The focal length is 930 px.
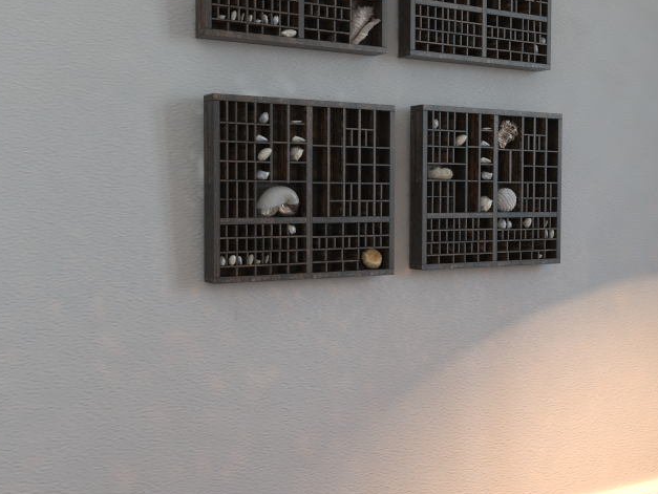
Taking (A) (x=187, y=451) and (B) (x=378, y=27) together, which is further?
(B) (x=378, y=27)

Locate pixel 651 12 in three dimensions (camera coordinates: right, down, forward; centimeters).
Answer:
(100, -73, 280)

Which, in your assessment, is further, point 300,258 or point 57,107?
point 300,258

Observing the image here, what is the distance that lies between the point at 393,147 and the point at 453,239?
0.30 metres

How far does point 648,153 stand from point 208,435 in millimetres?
1589

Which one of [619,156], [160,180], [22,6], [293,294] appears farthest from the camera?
[619,156]

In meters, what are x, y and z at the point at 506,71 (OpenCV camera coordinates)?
(0.49, -0.48, 2.52)

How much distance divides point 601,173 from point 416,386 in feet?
2.88

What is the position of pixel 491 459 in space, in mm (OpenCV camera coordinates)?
(440, 576, 2497)

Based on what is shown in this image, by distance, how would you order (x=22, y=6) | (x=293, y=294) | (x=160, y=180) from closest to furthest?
(x=22, y=6)
(x=160, y=180)
(x=293, y=294)

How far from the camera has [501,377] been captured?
2.51 meters

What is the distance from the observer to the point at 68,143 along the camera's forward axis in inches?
77.3

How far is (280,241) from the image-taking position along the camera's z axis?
2124 mm

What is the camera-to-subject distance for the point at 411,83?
237cm

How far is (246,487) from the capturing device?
7.06 ft

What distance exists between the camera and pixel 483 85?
2.48 meters

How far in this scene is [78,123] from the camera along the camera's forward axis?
6.46ft

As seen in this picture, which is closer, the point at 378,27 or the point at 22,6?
the point at 22,6

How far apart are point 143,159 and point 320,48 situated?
50 cm

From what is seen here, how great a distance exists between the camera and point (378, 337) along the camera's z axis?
232 cm

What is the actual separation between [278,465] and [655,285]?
1337 mm

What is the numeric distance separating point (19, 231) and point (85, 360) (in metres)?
0.30

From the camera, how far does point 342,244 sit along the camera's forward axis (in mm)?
2203
